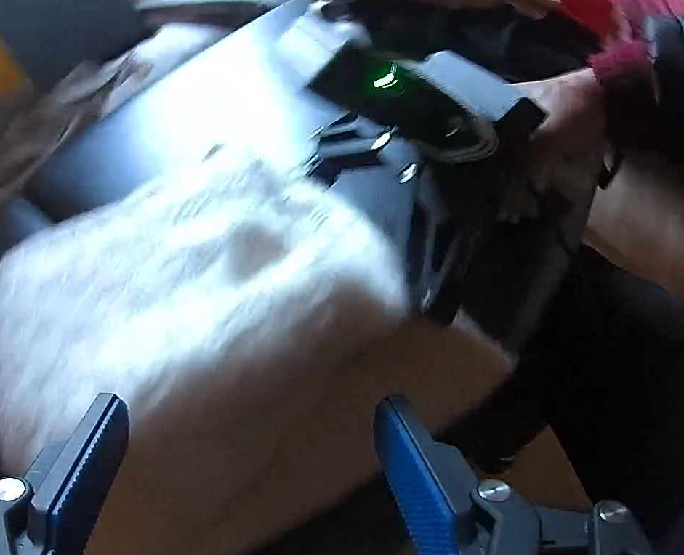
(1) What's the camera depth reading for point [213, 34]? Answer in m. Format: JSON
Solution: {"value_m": 0.873}
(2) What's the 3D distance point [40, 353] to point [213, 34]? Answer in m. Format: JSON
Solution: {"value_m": 0.926}
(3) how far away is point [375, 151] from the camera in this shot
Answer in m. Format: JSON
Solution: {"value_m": 0.304}
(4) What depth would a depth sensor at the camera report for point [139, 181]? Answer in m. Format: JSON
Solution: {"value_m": 0.402}
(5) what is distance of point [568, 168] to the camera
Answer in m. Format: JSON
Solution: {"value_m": 0.310}
